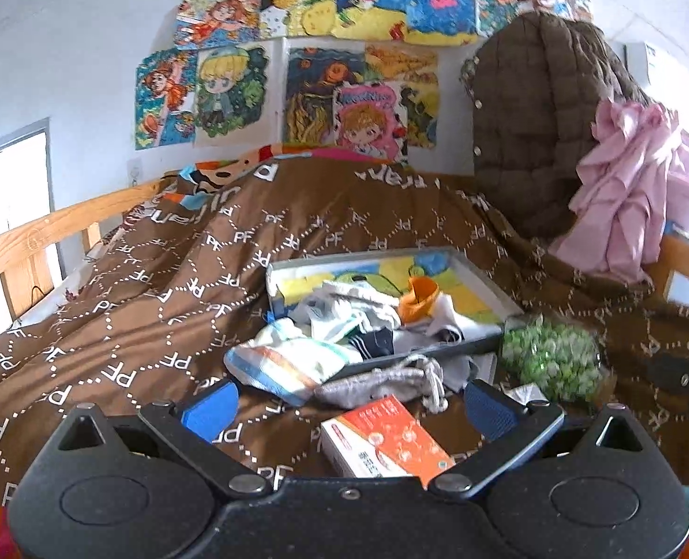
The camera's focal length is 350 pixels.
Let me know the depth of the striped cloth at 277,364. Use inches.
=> 13 inches
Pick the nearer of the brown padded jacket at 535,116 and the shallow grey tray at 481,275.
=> The shallow grey tray
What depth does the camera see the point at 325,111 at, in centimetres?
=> 107 centimetres
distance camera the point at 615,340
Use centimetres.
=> 38 centimetres
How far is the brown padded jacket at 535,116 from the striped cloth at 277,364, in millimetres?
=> 818 millimetres
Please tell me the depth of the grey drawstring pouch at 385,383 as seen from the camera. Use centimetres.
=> 36 centimetres
